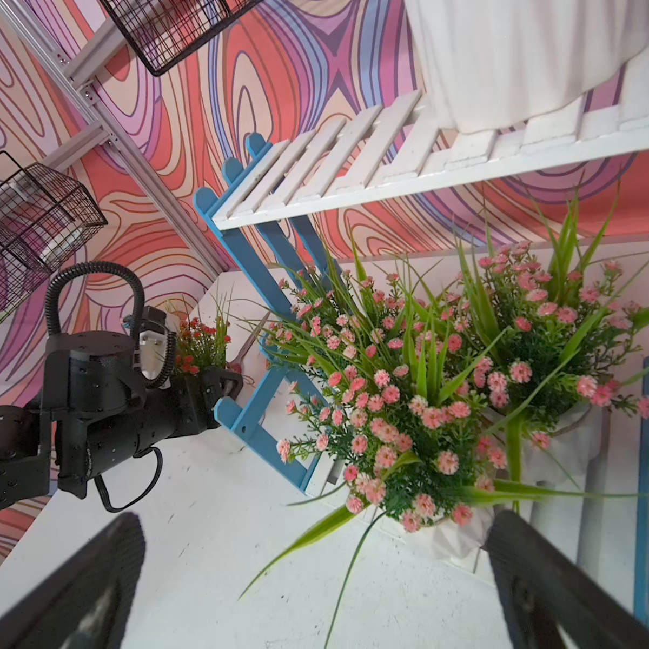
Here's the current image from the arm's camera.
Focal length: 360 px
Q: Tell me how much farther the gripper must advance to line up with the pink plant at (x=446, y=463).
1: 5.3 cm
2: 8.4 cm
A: 2
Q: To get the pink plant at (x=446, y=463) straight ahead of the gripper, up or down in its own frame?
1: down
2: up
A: 1
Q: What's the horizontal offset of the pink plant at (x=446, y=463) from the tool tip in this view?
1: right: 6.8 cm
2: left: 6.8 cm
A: 1
